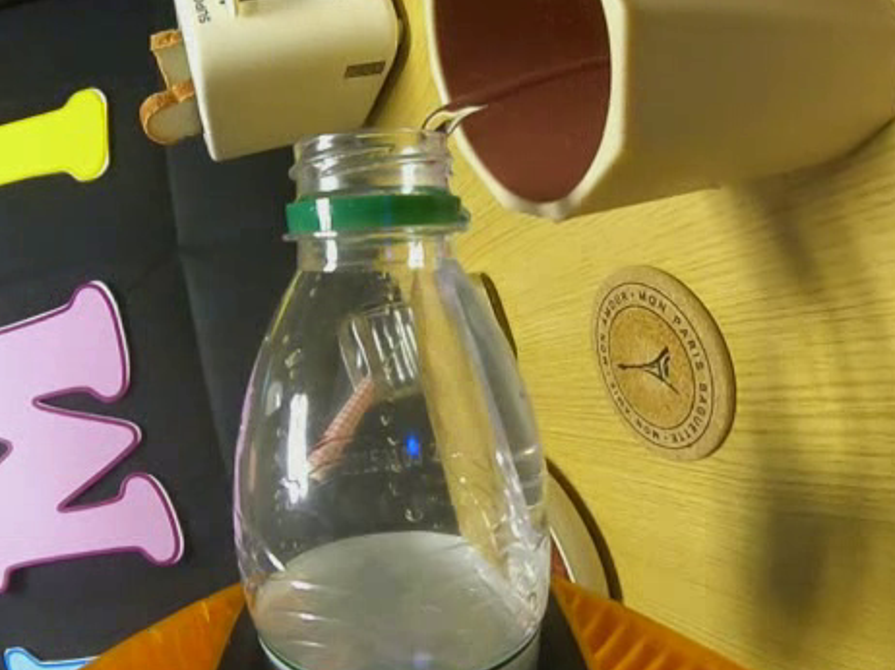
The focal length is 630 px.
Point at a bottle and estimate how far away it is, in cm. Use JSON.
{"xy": [390, 446], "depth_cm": 9.8}
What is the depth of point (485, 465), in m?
0.101
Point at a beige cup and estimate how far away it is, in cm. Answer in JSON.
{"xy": [675, 49], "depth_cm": 9.1}
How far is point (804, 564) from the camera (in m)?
0.211
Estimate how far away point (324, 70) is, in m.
0.411
